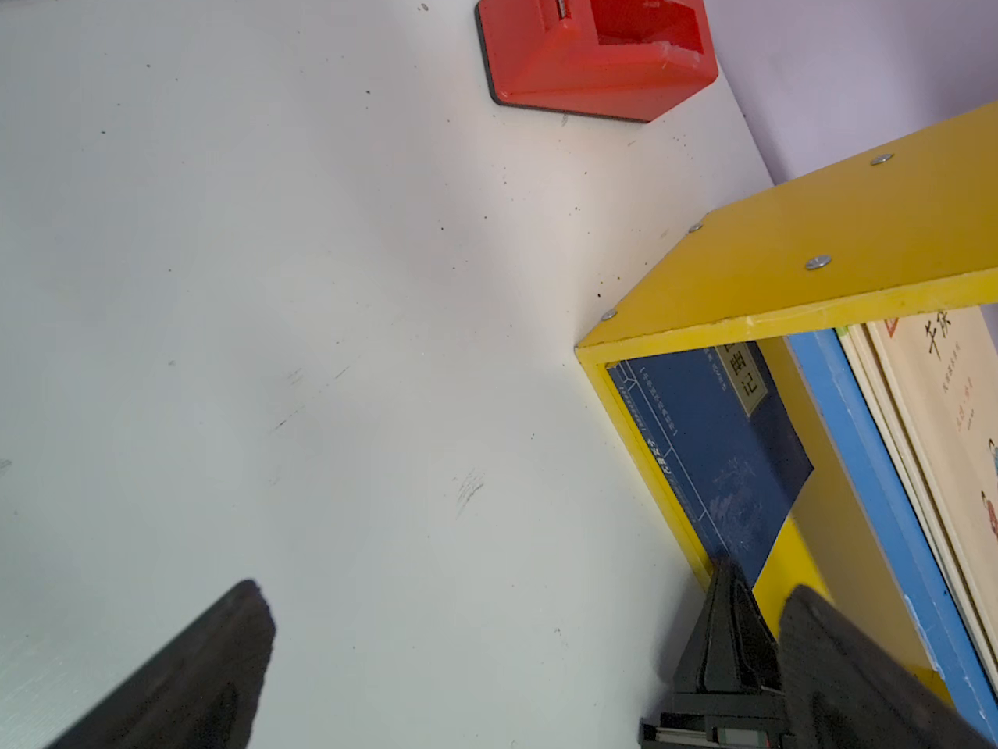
The red tape dispenser lies to the gripper's right.
Ignoring sideways offset, the red tape dispenser is ahead of the fingertips along the approach axis by 268 millimetres.
